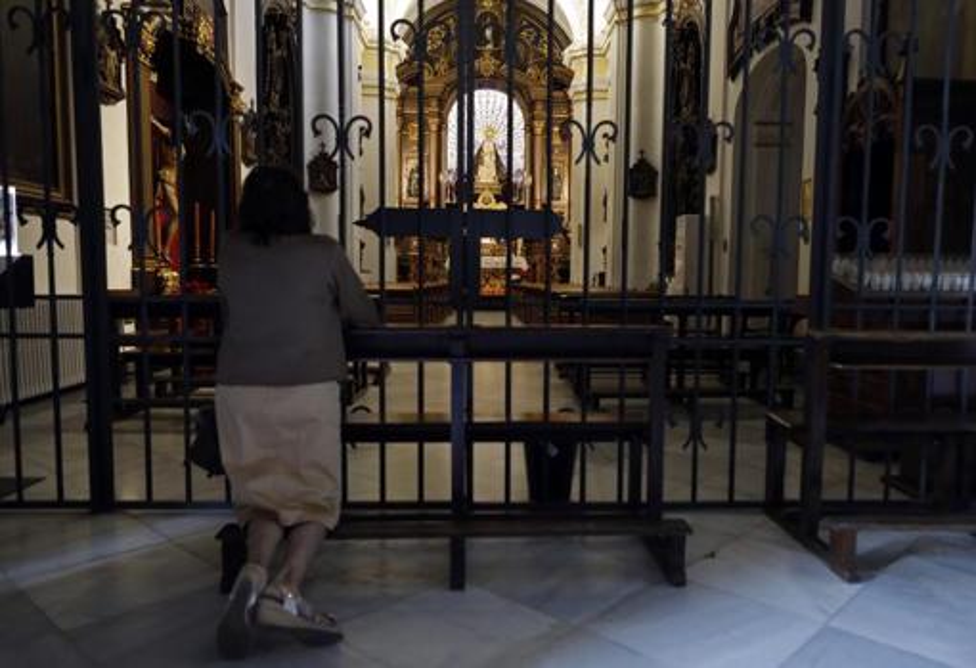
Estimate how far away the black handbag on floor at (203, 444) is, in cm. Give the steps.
Opposite edges: (199, 407), (209, 476)
Actual size ≈ 23.4 cm
Apparent size = √((209 - 199)² + (476 - 407)²) = 70 px
Focal length ≈ 750 px
Depth = focal length × actual size / apparent size = 750 × 23.4 / 70 = 250.7 cm
